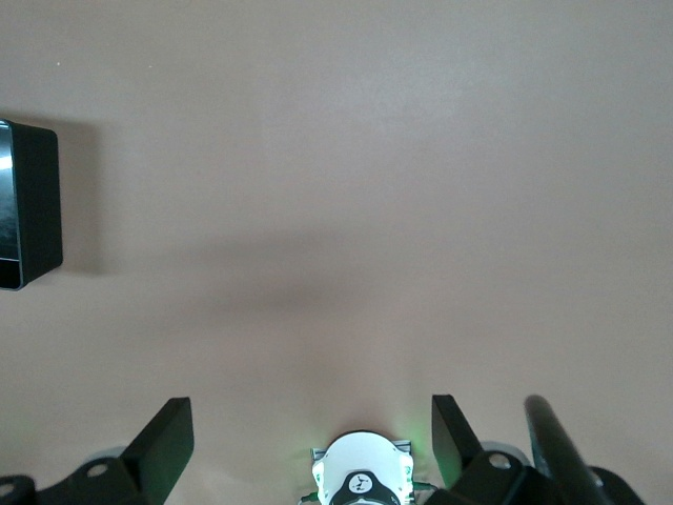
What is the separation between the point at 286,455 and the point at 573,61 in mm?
821

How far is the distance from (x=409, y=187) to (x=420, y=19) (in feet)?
0.794

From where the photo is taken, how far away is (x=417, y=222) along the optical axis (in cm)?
65.6

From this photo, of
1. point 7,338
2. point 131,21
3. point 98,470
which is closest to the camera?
point 98,470

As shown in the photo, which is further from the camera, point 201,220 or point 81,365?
point 81,365

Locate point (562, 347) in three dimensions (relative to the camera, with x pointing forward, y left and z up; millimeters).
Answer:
(702, -387, -163)

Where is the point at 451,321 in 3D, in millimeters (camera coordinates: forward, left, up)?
(696, -193, -115)

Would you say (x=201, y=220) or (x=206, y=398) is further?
(x=206, y=398)

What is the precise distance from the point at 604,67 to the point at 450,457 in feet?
2.221

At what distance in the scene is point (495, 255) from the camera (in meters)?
0.665

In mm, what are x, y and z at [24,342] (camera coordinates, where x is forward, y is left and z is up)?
(730, 570, -160)

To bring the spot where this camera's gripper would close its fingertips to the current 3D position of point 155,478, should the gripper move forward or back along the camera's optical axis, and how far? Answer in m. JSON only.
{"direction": "back", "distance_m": 0.045}

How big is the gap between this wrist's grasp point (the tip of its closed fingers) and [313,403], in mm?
618

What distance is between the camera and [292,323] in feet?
2.313

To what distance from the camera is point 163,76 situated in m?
0.613

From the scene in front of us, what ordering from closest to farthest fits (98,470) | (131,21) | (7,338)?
1. (98,470)
2. (131,21)
3. (7,338)

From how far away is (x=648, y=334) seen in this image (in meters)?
0.691

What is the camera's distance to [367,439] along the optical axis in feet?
2.414

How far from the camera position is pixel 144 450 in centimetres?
11.4

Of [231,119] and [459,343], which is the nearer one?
[231,119]

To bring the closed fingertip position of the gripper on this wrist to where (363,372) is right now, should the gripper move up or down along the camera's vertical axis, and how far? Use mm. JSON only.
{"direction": "down", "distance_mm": 152}

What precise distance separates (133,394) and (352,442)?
41.6 cm

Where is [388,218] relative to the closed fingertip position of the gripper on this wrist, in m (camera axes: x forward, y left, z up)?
(0.492, -0.090, 0.117)

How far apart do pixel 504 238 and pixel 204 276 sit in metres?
0.501

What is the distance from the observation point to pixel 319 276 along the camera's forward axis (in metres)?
0.683

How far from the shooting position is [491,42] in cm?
58.9

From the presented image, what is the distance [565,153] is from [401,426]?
0.544 m
